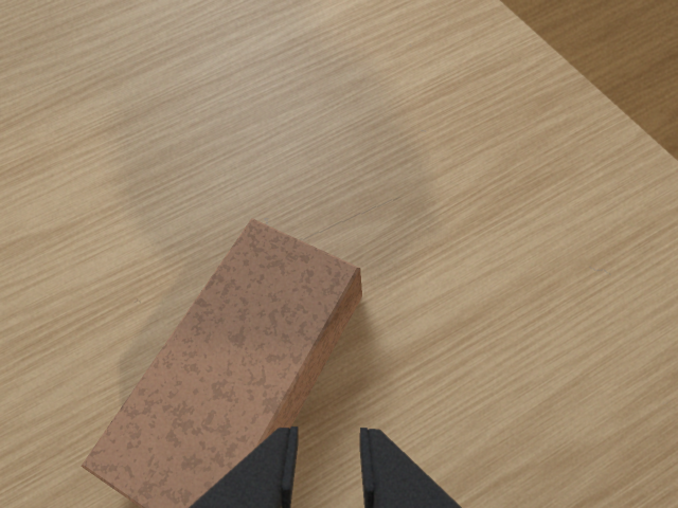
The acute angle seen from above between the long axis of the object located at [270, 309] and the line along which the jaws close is 62 deg.
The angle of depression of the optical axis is 64 deg.
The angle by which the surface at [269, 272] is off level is 0 deg.
